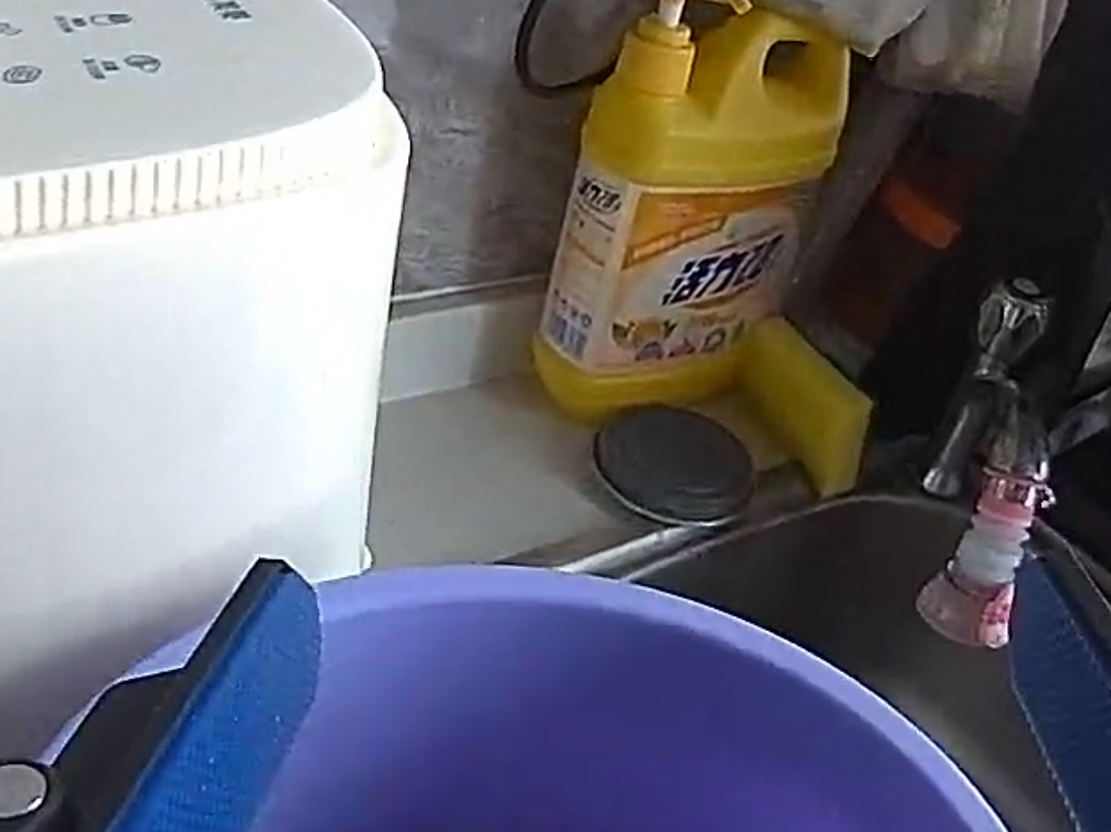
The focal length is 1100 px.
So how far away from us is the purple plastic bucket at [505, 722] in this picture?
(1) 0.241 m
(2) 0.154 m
1

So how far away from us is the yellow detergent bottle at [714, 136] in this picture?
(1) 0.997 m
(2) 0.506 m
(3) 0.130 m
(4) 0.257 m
2

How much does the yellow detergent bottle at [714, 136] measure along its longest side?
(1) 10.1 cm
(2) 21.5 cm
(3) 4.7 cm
2

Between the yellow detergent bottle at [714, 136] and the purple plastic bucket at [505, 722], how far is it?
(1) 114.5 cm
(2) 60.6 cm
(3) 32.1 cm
3

